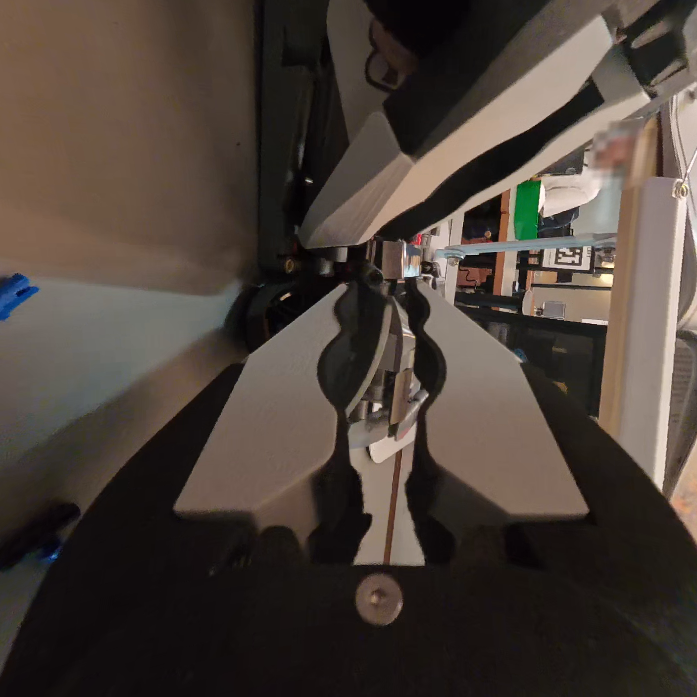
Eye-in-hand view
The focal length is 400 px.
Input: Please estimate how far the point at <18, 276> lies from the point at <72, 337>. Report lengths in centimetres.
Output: 1.9 centimetres
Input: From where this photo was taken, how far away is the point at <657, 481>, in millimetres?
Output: 226 millimetres
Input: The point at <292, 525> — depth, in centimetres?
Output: 7.2 centimetres
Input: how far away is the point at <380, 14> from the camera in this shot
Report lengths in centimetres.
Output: 7.5 centimetres
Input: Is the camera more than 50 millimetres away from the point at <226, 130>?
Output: Yes
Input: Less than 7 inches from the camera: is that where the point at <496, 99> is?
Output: Yes
